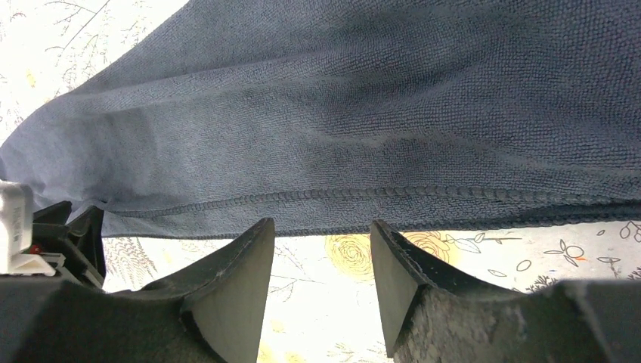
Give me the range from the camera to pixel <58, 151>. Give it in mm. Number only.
348
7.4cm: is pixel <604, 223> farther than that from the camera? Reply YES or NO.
YES
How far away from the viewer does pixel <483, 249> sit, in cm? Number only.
15.1
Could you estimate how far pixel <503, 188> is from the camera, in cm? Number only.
13.4
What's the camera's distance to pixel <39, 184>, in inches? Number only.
16.2
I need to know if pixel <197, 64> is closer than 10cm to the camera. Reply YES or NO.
NO
